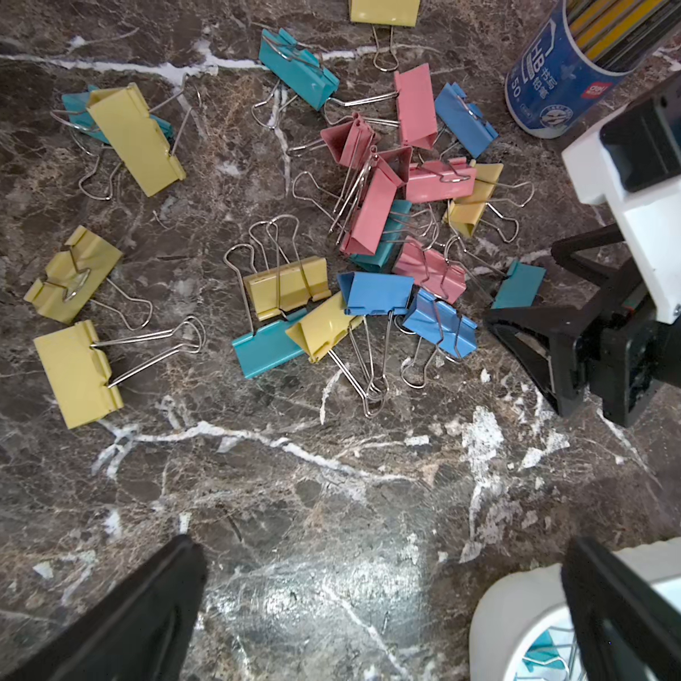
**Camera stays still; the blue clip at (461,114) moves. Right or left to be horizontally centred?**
left

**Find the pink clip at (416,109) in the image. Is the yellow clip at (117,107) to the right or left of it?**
left

